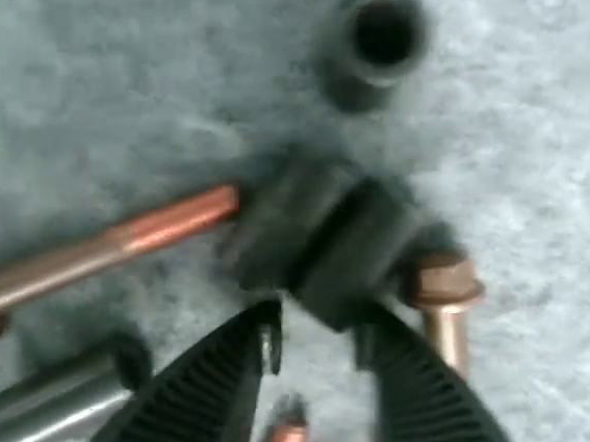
**How far into the scene is the hex-headed bolt seen at (441, 289), counting from the camera, in cm?**
11.2 centimetres

**In this picture, how far from the camera is the upright sleeve seen at (379, 39), in cm?**
10.9 centimetres

**Is the long bolt seen at (109, 251) less than 5 centimetres from the camera? (Y/N)**
N

**Is the surface at (358, 199) at less than 9 centimetres from the camera? (Y/N)**
N

**Camera-to-surface at (48, 43) range, in cm?**
11.3 centimetres

**Depth of the surface at (546, 264) from the viewer, in cm?**
12.1 centimetres

**How far is the upright sleeve seen at (379, 39) from the hex-headed bolt seen at (441, 289), in cm?**
6.1 centimetres

**Determine the distance from the surface at (20, 303) to the long bolt seen at (109, 251). Give it in cm.**
2.5 centimetres

